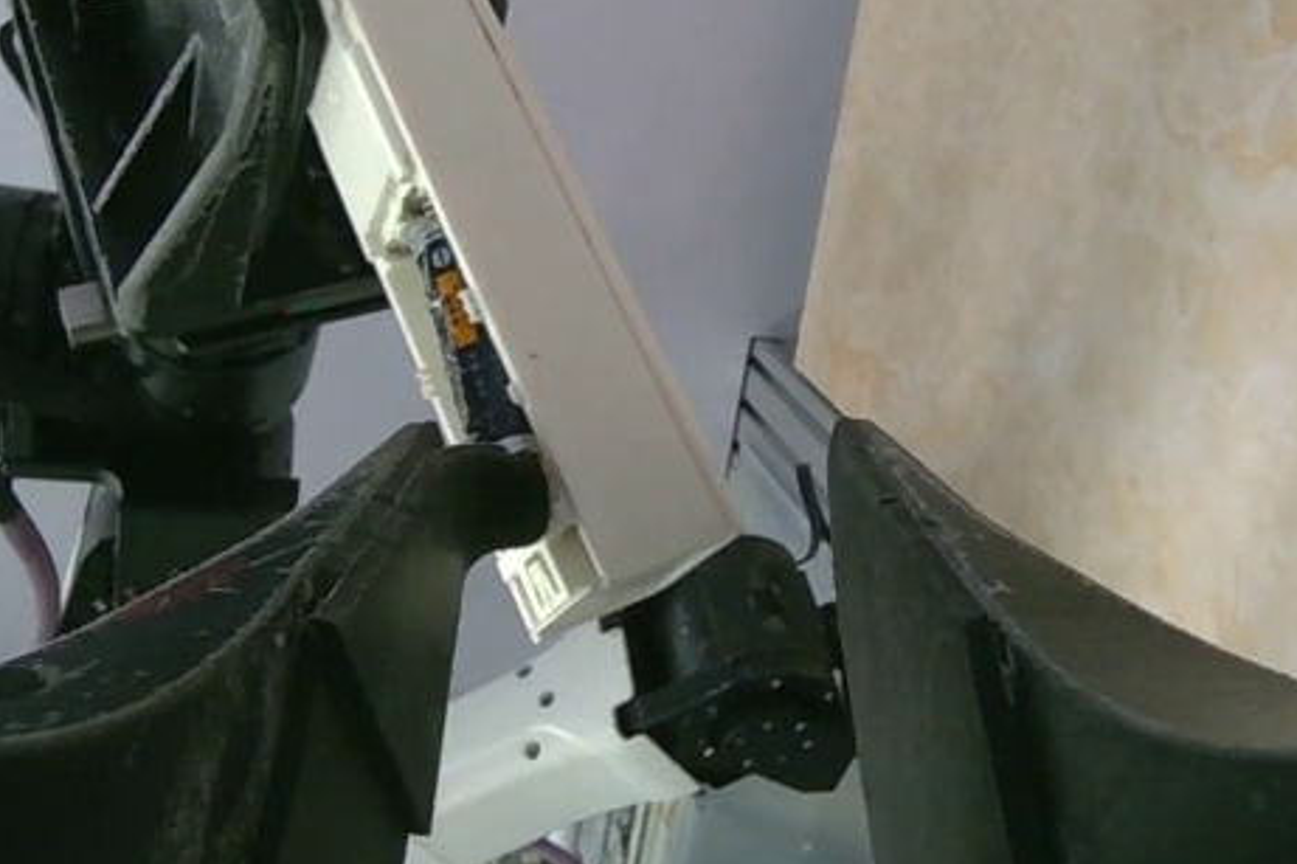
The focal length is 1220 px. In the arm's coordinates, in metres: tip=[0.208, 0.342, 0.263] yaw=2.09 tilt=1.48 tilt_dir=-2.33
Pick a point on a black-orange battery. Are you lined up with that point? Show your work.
Black-orange battery: at (468, 350)
Spot straight below the gripper: (640, 440)
Gap right in the image ≈ -0.012 m
Gap up in the image ≈ 0.014 m
Image right, in the arm's axes = (cos(yaw), sin(yaw)) = (cos(2.09), sin(2.09)) = (-0.496, 0.868)
Image up, in the arm's axes = (-sin(yaw), cos(yaw)) = (-0.868, -0.496)
Move = gap right * image right + gap up * image up = -0.012 * (-0.496, 0.868) + 0.014 * (-0.868, -0.496) = (-0.006, -0.017) m
Goal = tip + move = (0.208, 0.342) + (-0.006, -0.017) = (0.202, 0.325) m
Length of the move = sqrt((-0.006)^2 + (-0.017)^2) = 0.018 m
Lined up (within 0.02 m)? 0.018 < 0.02, so yes
